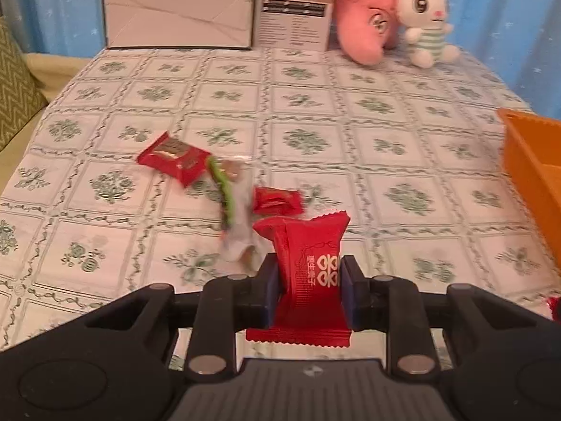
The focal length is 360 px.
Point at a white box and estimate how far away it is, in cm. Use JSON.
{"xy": [177, 12], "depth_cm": 52.2}
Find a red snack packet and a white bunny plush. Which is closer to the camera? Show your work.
Red snack packet: at (309, 270), depth: about 13.8 cm
White bunny plush: at (424, 16), depth: about 56.5 cm
Depths: 13.8 < 56.5
Answer: red snack packet
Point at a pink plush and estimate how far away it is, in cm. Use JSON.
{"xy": [364, 16], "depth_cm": 58.4}
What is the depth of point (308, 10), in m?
0.570
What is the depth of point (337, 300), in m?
0.134
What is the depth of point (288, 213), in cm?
31.3
